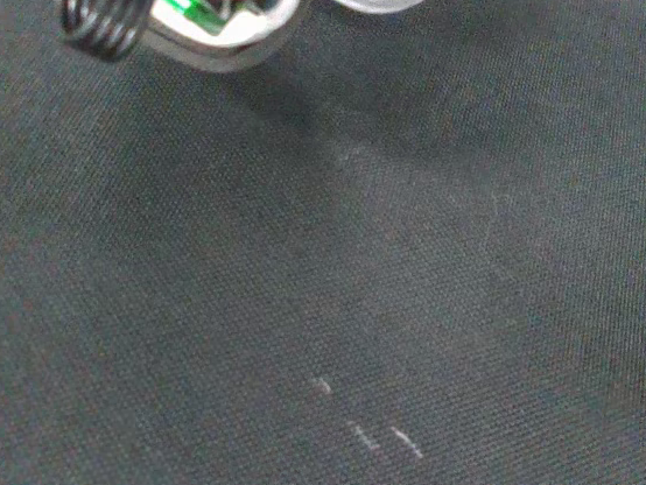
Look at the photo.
Which one is less deep in the scene, the surface at (634, 325) or the surface at (32, 473)?
Answer:
The surface at (32, 473) is closer to the camera.
Which one is less deep in the scene, the surface at (90, 479) or the surface at (147, 148)?
Answer:
The surface at (90, 479) is closer to the camera.
How far away does the surface at (30, 216) sit from the point where this was shot?
Answer:
12.6 centimetres.
distance camera the surface at (388, 330)
Answer:
Roughly 12.8 centimetres from the viewpoint.
